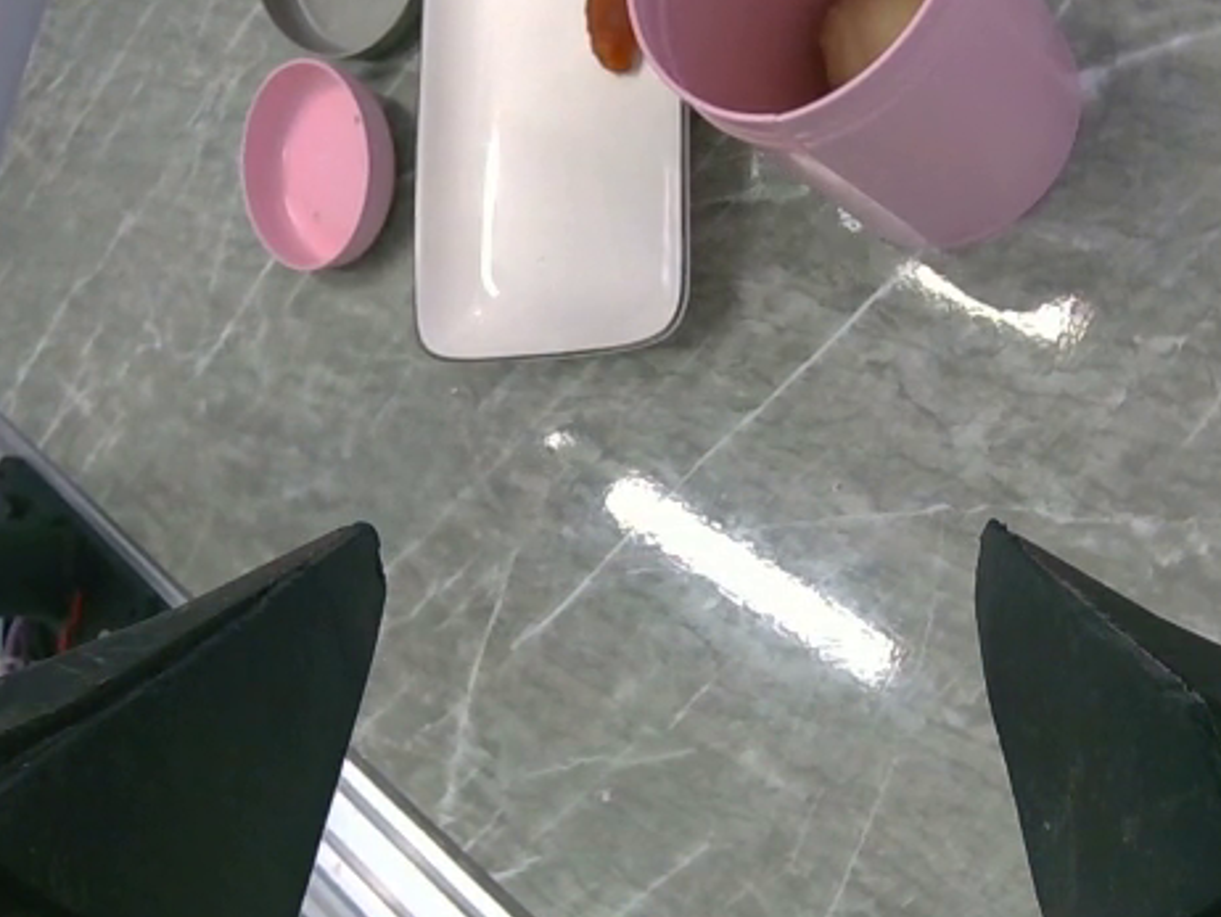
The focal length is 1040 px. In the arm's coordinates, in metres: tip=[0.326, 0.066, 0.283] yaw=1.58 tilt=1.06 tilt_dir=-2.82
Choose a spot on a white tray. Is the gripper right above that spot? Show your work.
White tray: at (551, 204)
Where the gripper would land: (1060, 539)
Offset right in the picture: about -0.230 m
Offset up in the picture: about 0.160 m
Picture right, in the arm's axes = (cos(yaw), sin(yaw)) = (cos(1.58), sin(1.58)) = (-0.009, 1.000)
Picture up, in the arm's axes = (-sin(yaw), cos(yaw)) = (-1.000, -0.009)
Move = offset right * picture right + offset up * picture up = -0.230 * (-0.009, 1.000) + 0.160 * (-1.000, -0.009) = (-0.158, -0.231) m
Target = tip + move = (0.326, 0.066) + (-0.158, -0.231) = (0.168, -0.165) m
Length of the move = sqrt((-0.158)^2 + (-0.231)^2) = 0.280 m
Lined up (within 0.02 m)? 0.280 >= 0.02, so no
